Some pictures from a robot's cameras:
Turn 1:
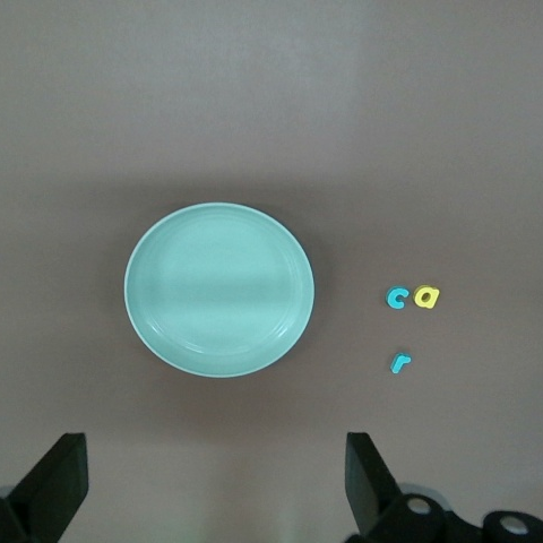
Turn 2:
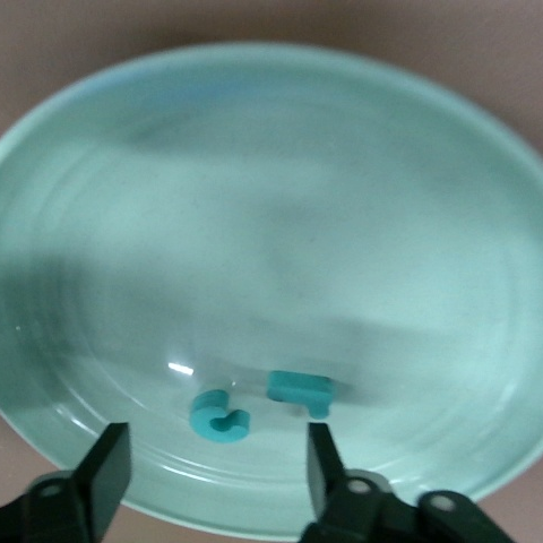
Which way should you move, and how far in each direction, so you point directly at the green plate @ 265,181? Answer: right by 1.6 centimeters / up by 9.2 centimeters
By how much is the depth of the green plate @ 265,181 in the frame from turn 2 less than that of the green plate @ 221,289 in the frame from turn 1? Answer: 35.4 centimeters
